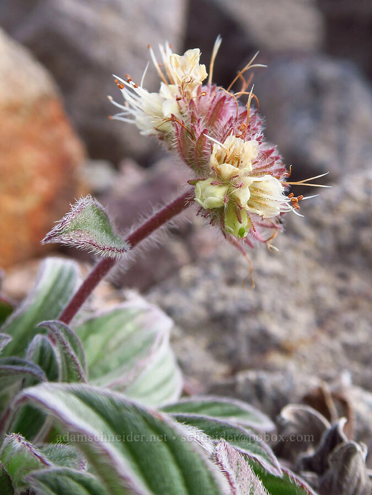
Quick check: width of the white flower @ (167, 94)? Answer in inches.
approx. 0.4 inches
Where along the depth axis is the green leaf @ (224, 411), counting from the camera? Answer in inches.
approx. 5.0 inches
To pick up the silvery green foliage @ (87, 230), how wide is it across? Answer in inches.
approx. 0.3 inches
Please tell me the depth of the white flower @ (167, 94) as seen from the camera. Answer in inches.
approx. 4.2 inches
